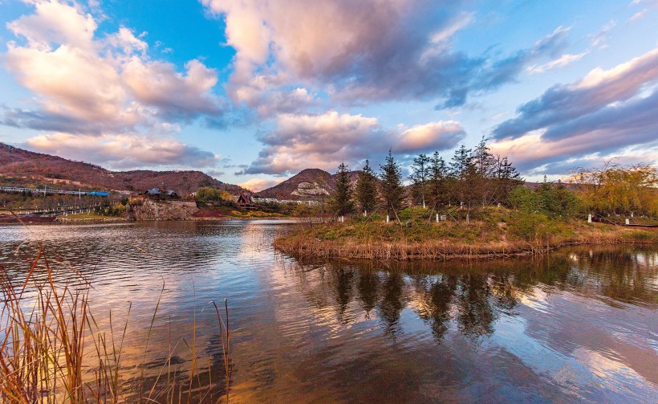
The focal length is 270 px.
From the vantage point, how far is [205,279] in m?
19.6

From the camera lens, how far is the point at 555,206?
1754 inches

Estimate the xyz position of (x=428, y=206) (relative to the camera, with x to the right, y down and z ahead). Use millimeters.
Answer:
(17634, 850, 47531)

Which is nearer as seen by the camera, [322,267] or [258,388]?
[258,388]

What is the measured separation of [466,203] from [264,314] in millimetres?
35256

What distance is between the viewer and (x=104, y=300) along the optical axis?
14.6 meters

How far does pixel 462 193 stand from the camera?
116 ft

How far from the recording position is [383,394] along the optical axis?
24.8 ft

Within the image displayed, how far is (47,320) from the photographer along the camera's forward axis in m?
12.3

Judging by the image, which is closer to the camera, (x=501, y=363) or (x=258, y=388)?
(x=258, y=388)

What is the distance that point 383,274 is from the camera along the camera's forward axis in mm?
21203

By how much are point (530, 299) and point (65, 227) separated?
287 ft

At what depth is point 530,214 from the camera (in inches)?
1383

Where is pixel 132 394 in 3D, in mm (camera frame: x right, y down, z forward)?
(-5192, 5076, 7098)

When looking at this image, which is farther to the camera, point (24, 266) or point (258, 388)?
point (24, 266)

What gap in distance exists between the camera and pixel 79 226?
69000mm

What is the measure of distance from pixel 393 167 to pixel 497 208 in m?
21.7

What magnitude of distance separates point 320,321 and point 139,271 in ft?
57.2

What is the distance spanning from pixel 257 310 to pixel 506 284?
640 inches

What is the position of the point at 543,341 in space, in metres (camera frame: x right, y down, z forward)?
(8.47, 5.51, 10.62)

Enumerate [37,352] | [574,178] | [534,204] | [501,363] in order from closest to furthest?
1. [37,352]
2. [501,363]
3. [534,204]
4. [574,178]

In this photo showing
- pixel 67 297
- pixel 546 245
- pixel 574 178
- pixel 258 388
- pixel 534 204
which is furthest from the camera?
pixel 574 178

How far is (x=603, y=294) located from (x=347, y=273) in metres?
16.1
